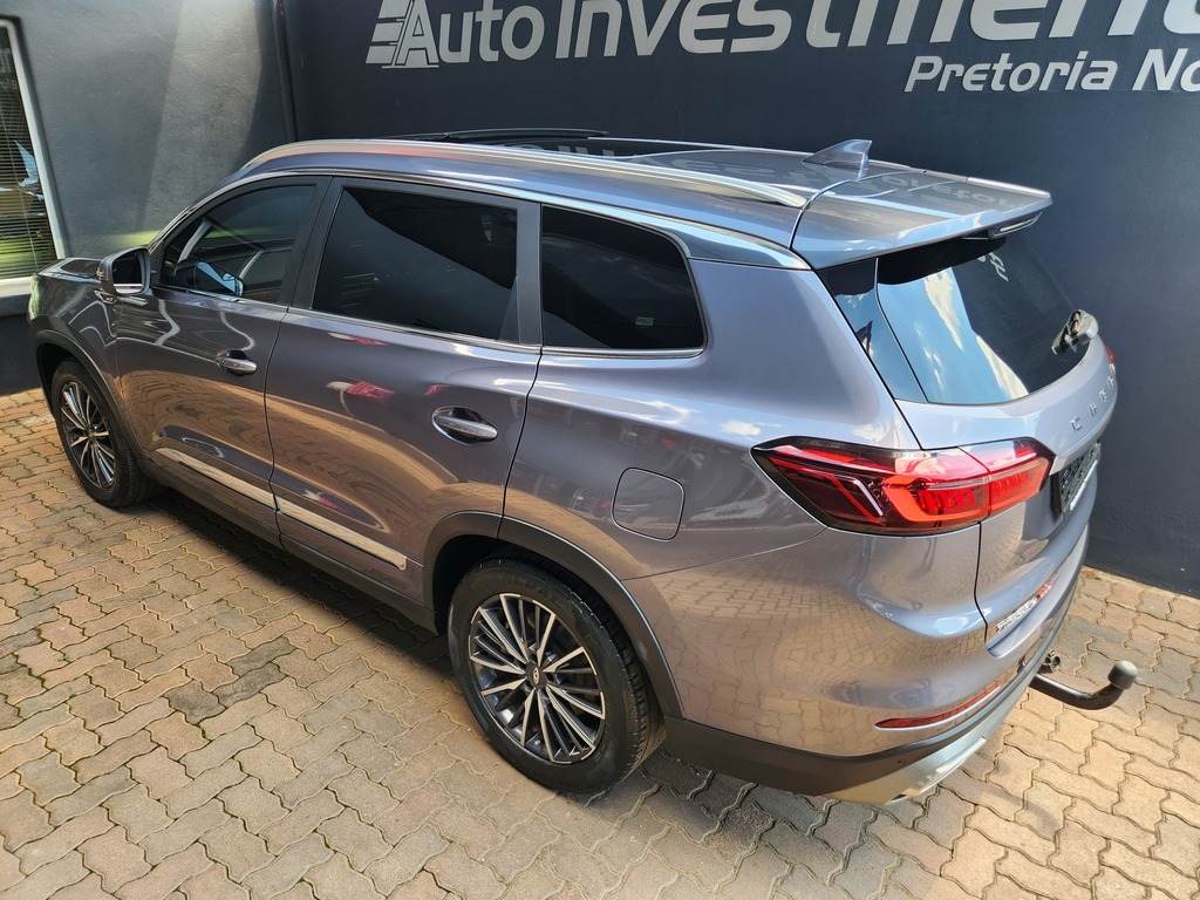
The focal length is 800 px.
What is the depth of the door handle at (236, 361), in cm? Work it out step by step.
Endpoints: (217, 354), (256, 372)
True size ~ 13.9 cm
Size in the image = sqrt((256 - 217)**2 + (372 - 354)**2) = 43 px
Depth = focal length * true size / size in the image = 800 * 13.9 / 43 = 258.6 cm
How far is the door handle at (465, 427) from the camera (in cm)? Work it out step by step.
Endpoints: (433, 413), (497, 437)
True size ~ 17.3 cm
Size in the image = sqrt((497 - 433)**2 + (437 - 413)**2) = 68 px
Depth = focal length * true size / size in the image = 800 * 17.3 / 68 = 203.5 cm
